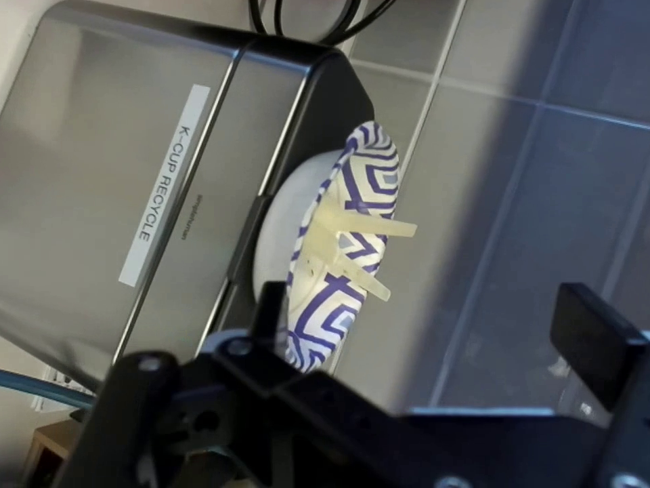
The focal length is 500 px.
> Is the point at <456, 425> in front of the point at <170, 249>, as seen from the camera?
Yep
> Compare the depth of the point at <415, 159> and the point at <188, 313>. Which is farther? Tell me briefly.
The point at <415, 159>, I'd say.
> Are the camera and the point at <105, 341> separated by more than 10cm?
Yep
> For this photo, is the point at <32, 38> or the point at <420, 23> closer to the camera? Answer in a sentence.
The point at <32, 38> is in front.
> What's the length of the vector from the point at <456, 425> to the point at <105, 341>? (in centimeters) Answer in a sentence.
They're about 23.6cm apart.
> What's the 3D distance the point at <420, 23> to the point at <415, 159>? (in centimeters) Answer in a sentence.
I get 14.3cm.
